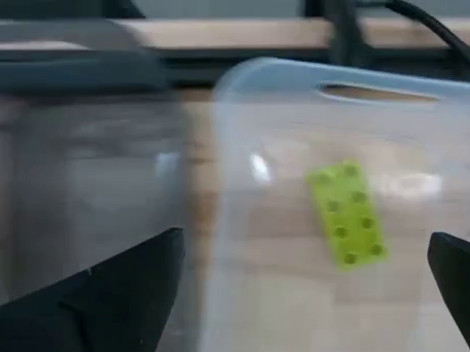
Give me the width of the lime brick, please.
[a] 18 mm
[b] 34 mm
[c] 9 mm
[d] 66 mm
b
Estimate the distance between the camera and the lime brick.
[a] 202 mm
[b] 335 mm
a
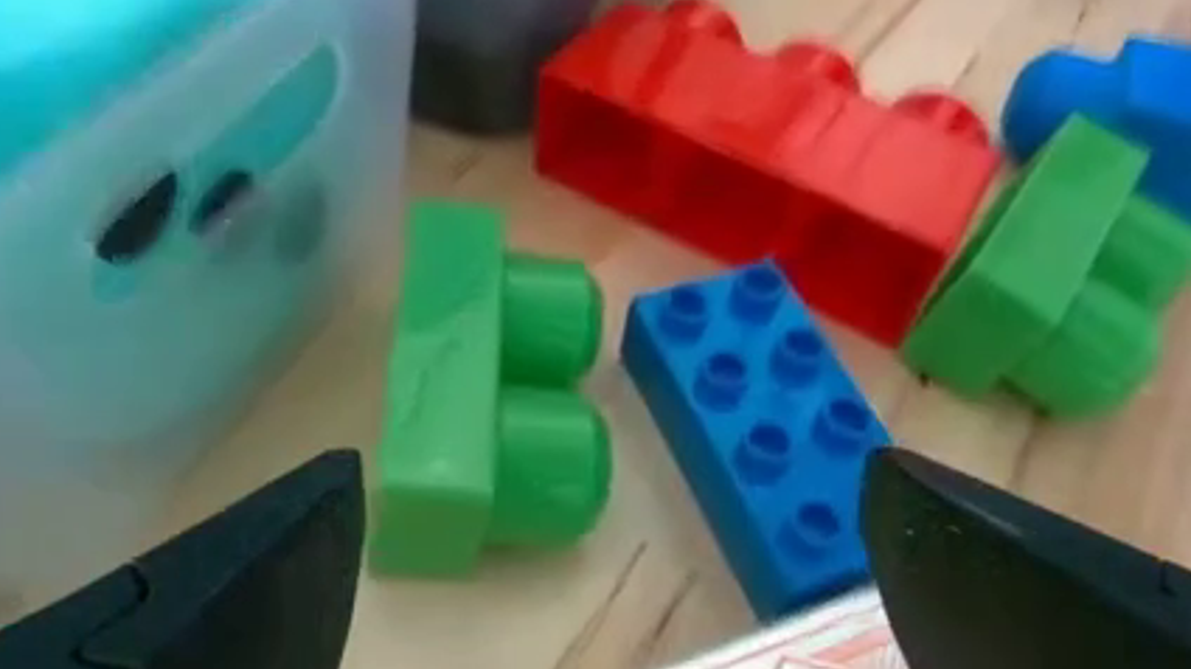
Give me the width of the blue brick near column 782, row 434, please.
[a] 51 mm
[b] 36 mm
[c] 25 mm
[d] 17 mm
b
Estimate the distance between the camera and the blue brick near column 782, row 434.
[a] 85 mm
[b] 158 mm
b
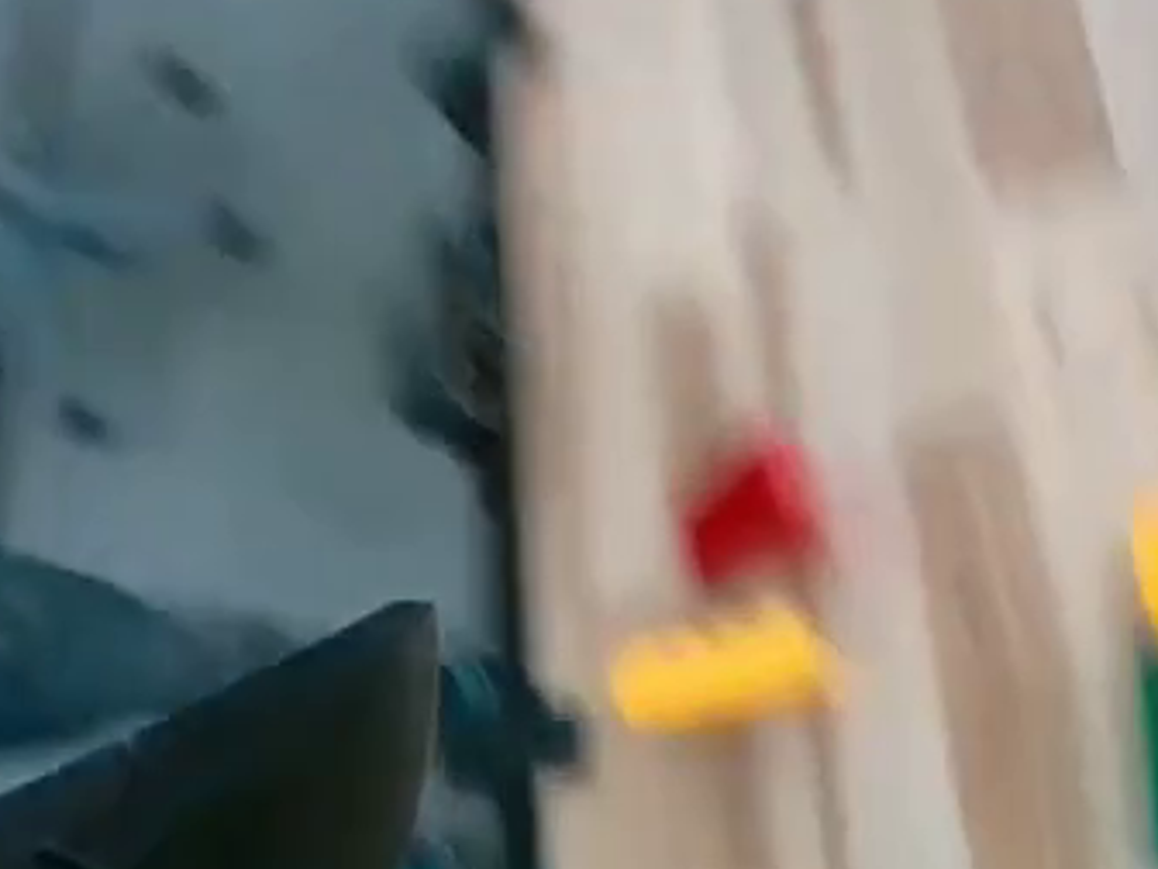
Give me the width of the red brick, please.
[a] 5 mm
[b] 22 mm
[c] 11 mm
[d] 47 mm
d
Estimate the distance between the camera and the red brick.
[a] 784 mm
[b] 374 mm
b
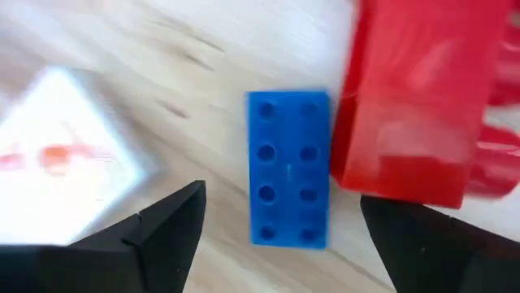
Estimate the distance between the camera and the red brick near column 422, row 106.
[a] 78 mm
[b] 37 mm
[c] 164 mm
a
